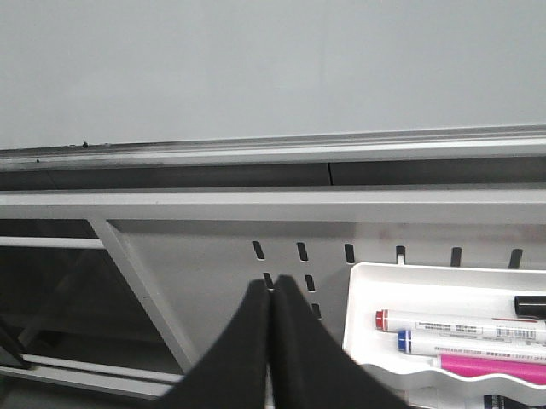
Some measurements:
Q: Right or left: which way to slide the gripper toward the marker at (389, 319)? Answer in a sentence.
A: To bring the tool in line with the marker at (389, 319), nudge it right.
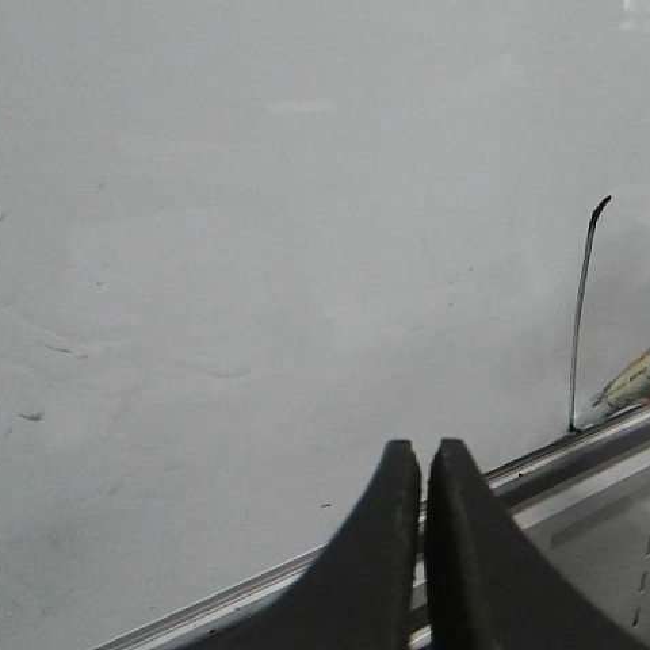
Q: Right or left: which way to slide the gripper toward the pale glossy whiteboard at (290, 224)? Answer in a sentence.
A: To bring the tool in line with the pale glossy whiteboard at (290, 224), nudge it left.
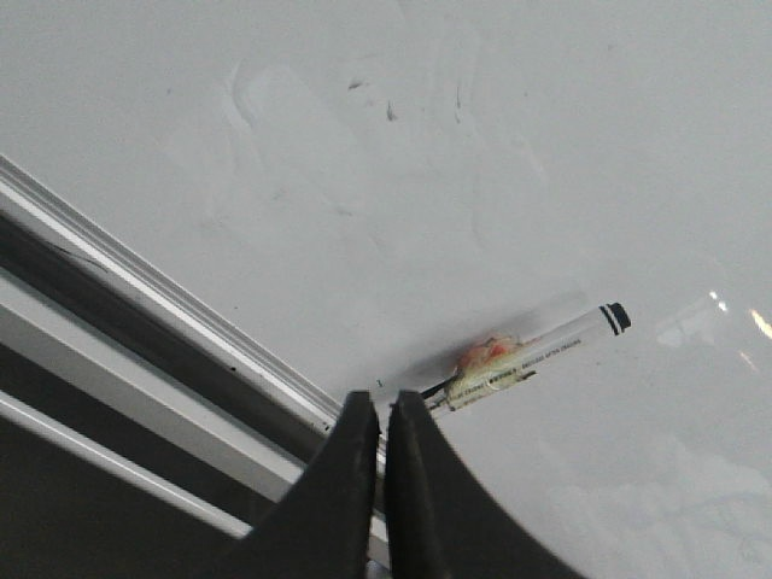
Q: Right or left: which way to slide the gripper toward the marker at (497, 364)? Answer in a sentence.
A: To bring the tool in line with the marker at (497, 364), nudge it right.
